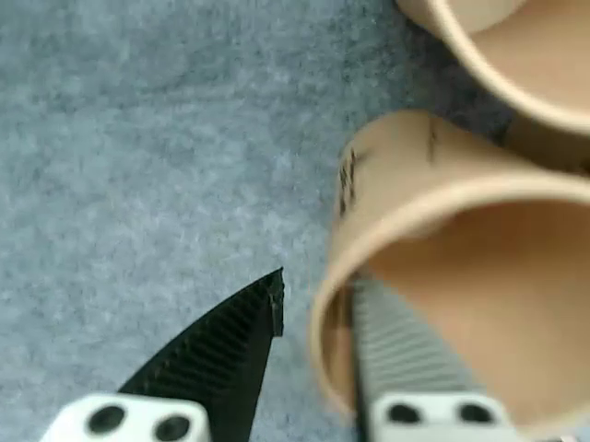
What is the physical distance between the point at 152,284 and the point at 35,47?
0.103 meters

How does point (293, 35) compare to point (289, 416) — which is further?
point (289, 416)

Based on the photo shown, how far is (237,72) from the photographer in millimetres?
149

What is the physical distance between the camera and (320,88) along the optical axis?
0.152m

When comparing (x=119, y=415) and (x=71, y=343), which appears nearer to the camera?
(x=119, y=415)

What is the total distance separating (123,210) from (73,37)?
0.216ft

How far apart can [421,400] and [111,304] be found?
160mm

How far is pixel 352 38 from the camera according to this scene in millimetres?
144

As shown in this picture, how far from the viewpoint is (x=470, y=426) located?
0.070 metres

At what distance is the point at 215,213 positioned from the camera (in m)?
0.173

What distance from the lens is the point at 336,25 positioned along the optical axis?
142 millimetres

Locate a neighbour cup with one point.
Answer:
(517, 55)

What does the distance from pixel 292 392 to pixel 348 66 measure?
0.161m

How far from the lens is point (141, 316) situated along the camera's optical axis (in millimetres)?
197

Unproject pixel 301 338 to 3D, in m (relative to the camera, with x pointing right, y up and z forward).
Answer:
(0.004, -0.057, 0.202)

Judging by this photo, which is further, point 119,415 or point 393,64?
point 393,64

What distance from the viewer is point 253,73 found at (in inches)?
5.87

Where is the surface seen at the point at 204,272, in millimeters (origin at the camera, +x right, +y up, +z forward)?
(-40, -23, 186)
